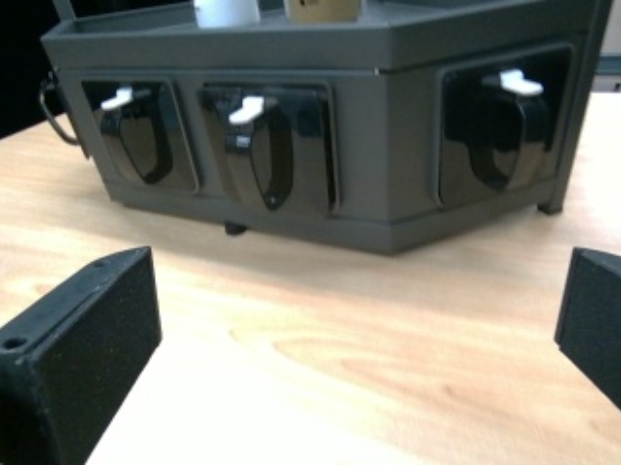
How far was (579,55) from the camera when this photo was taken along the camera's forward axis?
21.3cm

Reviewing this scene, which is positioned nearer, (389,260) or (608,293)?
(608,293)

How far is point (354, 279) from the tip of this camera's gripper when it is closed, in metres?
0.131

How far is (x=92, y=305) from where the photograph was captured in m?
0.072

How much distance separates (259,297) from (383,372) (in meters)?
0.084

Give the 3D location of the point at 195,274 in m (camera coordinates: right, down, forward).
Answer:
(-0.071, 0.026, 0.263)

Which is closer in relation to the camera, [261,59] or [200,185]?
[261,59]

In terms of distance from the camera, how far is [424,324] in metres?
0.208

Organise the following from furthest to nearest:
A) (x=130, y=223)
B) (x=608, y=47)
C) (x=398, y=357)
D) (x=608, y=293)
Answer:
(x=608, y=47), (x=130, y=223), (x=398, y=357), (x=608, y=293)

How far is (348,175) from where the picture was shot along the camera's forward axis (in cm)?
22.9

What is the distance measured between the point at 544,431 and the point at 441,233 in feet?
0.394

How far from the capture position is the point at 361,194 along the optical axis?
231 millimetres

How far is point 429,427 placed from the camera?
6.44 inches

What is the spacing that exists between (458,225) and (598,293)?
0.175m

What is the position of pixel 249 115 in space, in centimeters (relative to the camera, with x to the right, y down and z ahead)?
(-3.0, -5.9, 21.1)

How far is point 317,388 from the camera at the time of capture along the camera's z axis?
0.184 metres

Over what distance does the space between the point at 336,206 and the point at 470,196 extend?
3.02 inches

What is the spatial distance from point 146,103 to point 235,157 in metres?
0.084

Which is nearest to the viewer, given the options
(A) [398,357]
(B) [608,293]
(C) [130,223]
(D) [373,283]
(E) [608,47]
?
(B) [608,293]

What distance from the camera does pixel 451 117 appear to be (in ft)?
0.678

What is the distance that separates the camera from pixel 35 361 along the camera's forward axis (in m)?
0.058

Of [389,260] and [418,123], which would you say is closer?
[418,123]

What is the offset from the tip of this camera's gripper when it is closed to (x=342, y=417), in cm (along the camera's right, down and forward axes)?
(0.2, 6.9, 5.9)

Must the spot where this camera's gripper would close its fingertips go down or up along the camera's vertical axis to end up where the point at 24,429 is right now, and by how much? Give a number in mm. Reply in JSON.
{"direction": "down", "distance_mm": 21}

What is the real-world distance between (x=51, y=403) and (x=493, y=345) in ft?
0.593

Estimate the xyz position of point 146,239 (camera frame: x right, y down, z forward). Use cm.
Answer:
(-11.7, 0.5, 30.3)

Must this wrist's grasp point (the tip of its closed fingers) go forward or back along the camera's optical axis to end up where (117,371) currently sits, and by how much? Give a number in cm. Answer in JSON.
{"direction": "back", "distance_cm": 3.3}
